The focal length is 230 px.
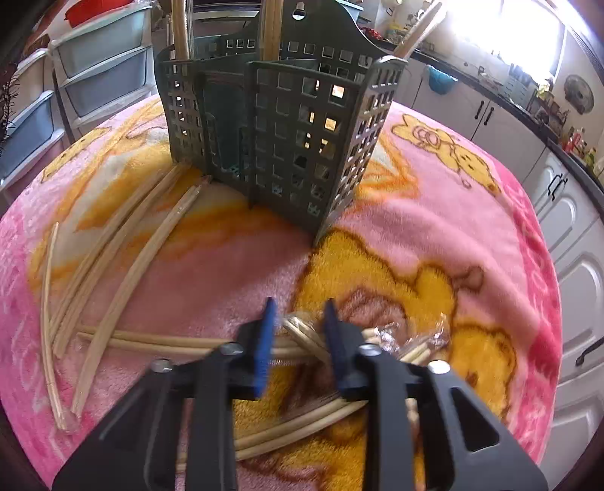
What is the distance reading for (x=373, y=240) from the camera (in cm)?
16.6

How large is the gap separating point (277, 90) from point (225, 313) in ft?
0.398

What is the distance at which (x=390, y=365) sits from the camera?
2.57 inches

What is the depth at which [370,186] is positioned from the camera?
0.204 m

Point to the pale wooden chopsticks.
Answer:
[125,280]

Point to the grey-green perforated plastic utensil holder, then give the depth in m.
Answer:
(280, 125), 0.110 m

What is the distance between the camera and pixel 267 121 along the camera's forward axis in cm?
11.2

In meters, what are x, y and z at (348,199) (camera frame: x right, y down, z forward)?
(0.037, -0.038, 0.172)

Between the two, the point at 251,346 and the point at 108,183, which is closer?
the point at 251,346

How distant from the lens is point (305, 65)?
0.121 metres

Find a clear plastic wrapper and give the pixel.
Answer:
(389, 338)

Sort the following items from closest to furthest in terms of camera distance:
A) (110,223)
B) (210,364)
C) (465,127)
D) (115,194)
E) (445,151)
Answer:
(210,364), (110,223), (115,194), (445,151), (465,127)

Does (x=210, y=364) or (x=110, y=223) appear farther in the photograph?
(x=110, y=223)

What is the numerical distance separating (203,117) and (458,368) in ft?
0.811

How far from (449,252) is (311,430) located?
16.4 centimetres

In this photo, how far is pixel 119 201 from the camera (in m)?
0.162

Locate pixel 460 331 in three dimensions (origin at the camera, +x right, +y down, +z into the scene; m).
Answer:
(0.114, 0.059, 0.128)

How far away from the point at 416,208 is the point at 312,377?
0.167m

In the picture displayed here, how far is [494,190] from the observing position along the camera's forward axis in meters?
0.258

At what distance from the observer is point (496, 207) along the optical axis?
232 mm
